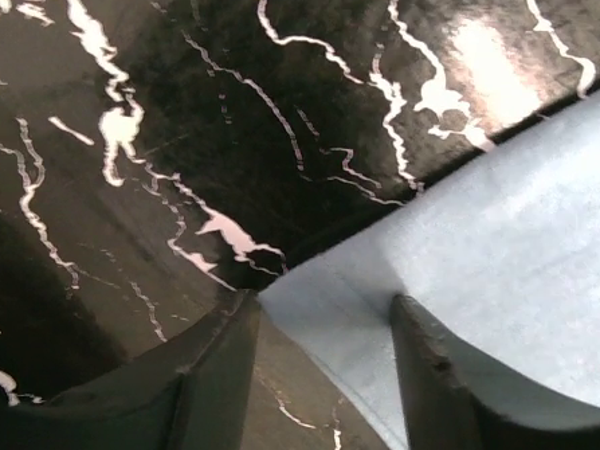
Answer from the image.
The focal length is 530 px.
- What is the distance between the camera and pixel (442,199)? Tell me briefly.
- Pixel (442,199) sits about 5.4 inches away.
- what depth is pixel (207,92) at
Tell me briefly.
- Pixel (207,92) sits about 5.2 inches away.
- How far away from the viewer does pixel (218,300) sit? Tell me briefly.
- Maybe 6.0 inches.
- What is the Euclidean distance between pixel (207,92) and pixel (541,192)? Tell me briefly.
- Close to 3.6 inches.
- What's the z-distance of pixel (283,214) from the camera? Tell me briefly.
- It's roughly 5.6 inches from the lens.
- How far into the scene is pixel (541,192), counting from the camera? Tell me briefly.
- I'd say 5.4 inches.
